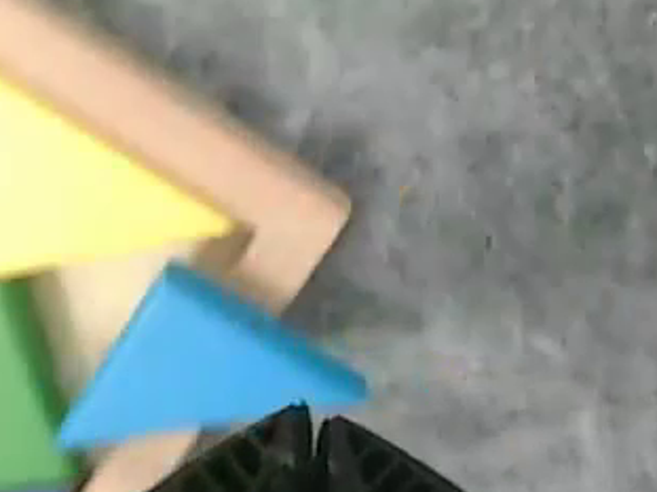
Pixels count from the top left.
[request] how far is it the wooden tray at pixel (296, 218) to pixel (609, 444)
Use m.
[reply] approx 0.068 meters
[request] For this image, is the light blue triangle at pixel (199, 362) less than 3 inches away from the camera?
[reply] No.
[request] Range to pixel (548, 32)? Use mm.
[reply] About 136 millimeters.
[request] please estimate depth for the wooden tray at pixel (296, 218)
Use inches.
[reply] 5.5 inches or so.
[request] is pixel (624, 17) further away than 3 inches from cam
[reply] Yes.
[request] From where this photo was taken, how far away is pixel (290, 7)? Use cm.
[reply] Estimated at 13.6 centimeters.
